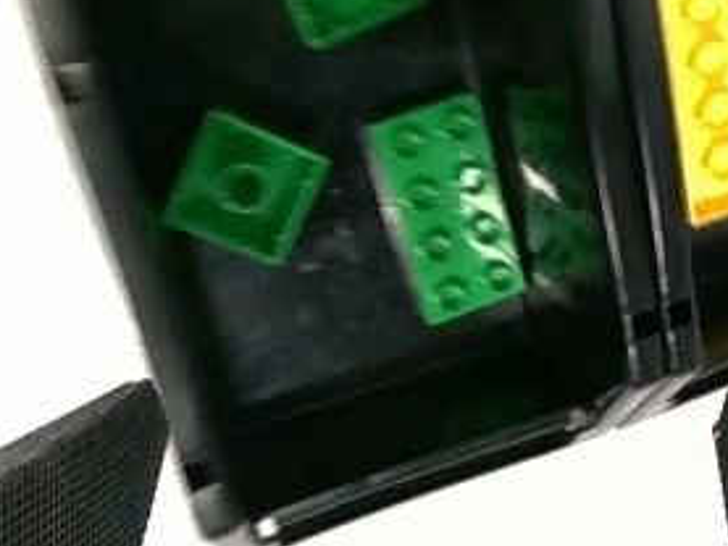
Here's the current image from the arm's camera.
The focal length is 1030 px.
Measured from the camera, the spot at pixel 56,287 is 11.6 in away.
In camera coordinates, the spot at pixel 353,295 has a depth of 12.2 in.
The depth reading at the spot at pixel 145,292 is 8.6 in.
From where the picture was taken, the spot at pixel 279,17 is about 11.0 in away.
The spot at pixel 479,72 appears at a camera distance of 11.6 in.
